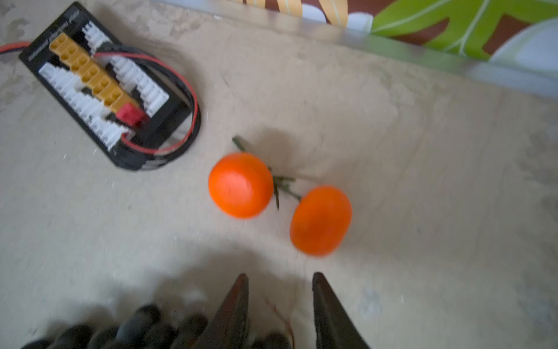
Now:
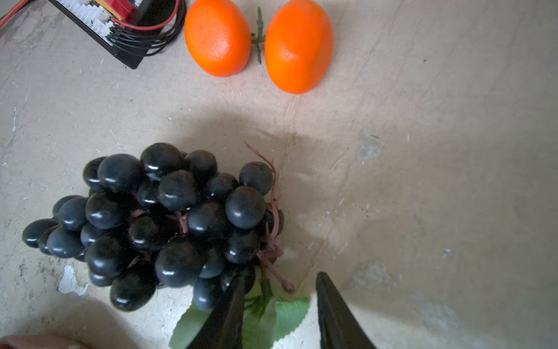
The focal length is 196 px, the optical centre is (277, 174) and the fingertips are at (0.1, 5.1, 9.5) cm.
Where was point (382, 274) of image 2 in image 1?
out of view
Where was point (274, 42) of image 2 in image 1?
[301, 216]
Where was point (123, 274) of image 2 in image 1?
out of view
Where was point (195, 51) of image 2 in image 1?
[217, 197]
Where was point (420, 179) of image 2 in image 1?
[410, 341]
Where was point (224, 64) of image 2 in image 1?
[244, 213]
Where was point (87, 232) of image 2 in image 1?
out of view
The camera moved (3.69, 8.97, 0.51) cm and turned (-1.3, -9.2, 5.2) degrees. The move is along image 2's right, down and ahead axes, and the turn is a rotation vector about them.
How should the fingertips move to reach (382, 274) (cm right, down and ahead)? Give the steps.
Match in image 1: out of view, so can't triangulate
Depth by eye ≈ 11.1 cm
Right of the camera ≈ 6.0 cm
Down from the camera ≈ 5.3 cm
Offset = (right, down, depth) - fingertips = (6.0, 5.3, 11.1) - (0.1, 5.1, 9.5) = (5.9, 0.2, 1.6) cm
Would the fingertips close on that exact spot? no
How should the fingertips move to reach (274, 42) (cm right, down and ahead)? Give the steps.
Match in image 1: (301, 216)
Lens distortion: small
Corrected for the turn = (301, 216) rotated by (1.3, 9.2, -5.2) degrees = (337, 209)
Shift in y = 209 - 42 = 167 px
Pixels from centre = 209 - 174 = 35 px
Depth = (focal length × move down - pixels from centre × move ahead) / shift = (196 × 8.97 - 35 × 0.51) / 167 = (1758.12 - 17.85) / 167 = 1740.27 / 167 = 10.4 cm
Right of the camera ≈ -0.2 cm
Down from the camera ≈ -6.5 cm
Offset = (right, down, depth) - fingertips = (-0.2, -6.5, 10.4) - (0.1, 5.1, 9.5) = (-0.3, -11.6, 0.9) cm
Would the fingertips close on that exact spot? no
